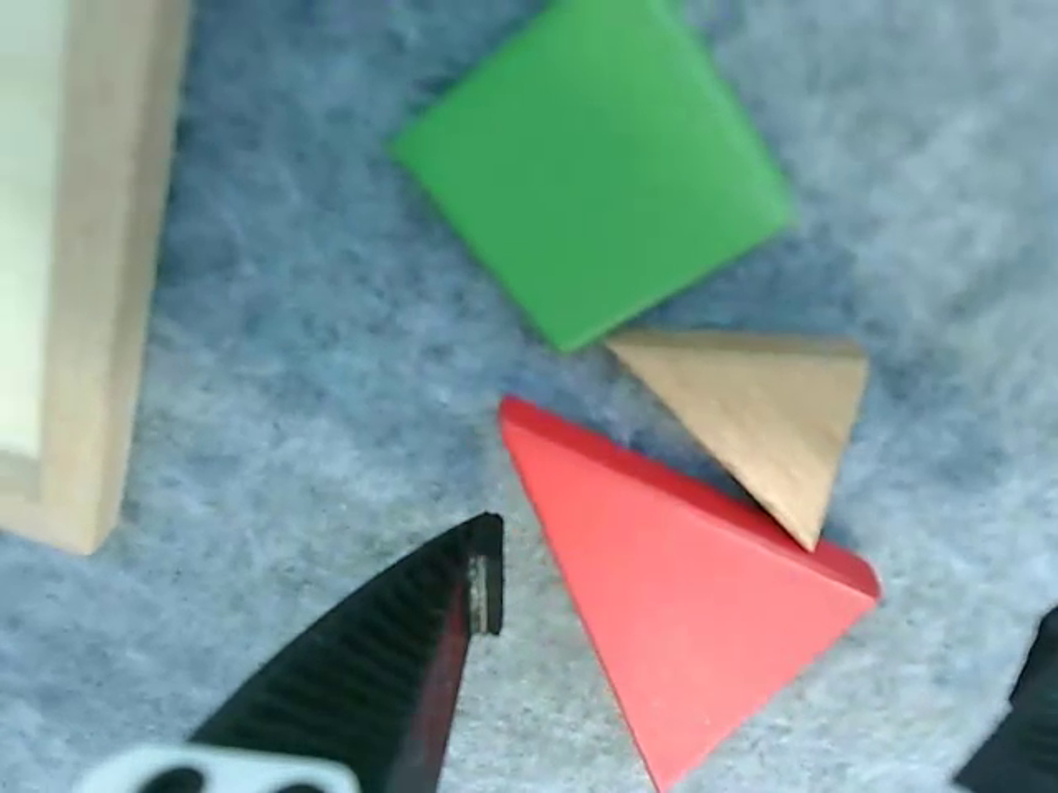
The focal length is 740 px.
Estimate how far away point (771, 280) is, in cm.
10.2
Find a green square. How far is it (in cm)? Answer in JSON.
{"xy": [595, 164], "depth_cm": 8.7}
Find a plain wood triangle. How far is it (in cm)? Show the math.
Pixel: (752, 405)
Edge pixels: (706, 447), (818, 338)
Apparent size = √((818 − 706)² + (447 − 338)²) = 156 px
True size ≈ 2.2 cm
Distance from the camera = focal length × true size / apparent size = 740 × 2.2 / 156 = 10.4 cm
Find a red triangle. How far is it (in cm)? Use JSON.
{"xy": [696, 605], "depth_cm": 12.2}
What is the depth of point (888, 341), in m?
0.11
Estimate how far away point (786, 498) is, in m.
0.11
